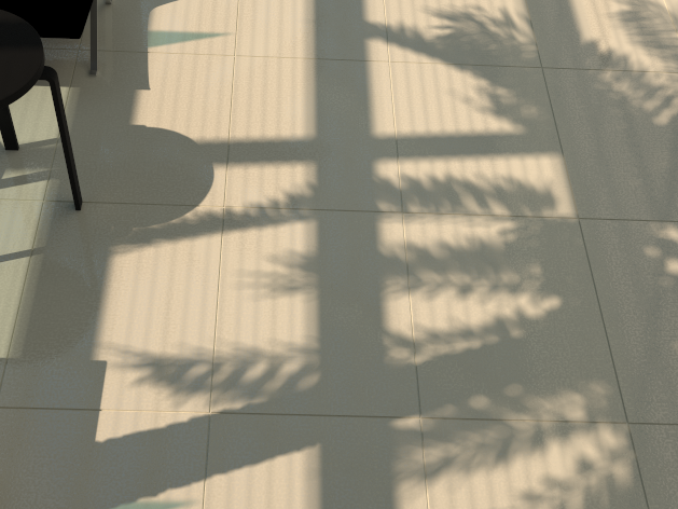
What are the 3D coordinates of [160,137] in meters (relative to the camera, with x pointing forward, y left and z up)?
(4.65, 0.87, 0.56)

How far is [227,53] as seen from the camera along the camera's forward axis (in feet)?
16.9

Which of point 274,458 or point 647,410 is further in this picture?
point 647,410

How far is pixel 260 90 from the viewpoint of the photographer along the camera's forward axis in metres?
4.95

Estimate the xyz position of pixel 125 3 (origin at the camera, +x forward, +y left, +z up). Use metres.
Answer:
(5.39, 1.19, 1.38)

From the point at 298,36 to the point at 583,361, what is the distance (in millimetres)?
2468

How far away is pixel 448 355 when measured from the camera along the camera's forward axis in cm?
386

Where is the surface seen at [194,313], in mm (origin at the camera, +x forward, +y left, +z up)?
(3911, 604, -246)

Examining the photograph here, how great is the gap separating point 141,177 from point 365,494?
1.92 meters

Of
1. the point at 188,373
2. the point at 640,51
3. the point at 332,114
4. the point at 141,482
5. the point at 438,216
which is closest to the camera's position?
the point at 141,482

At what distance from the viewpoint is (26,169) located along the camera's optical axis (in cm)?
443

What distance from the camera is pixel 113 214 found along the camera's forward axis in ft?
14.0

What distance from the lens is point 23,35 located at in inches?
151

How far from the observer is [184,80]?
4.96m

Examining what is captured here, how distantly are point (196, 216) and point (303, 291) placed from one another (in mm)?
650

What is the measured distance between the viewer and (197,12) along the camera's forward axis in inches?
212

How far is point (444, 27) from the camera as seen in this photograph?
5.44 metres

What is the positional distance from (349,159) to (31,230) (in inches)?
60.2

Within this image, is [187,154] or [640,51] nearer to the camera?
[187,154]

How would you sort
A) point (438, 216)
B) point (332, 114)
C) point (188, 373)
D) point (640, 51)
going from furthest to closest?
point (640, 51)
point (332, 114)
point (438, 216)
point (188, 373)

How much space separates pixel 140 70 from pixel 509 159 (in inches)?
76.4

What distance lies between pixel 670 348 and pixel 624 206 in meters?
0.84

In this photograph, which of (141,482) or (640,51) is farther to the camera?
(640,51)
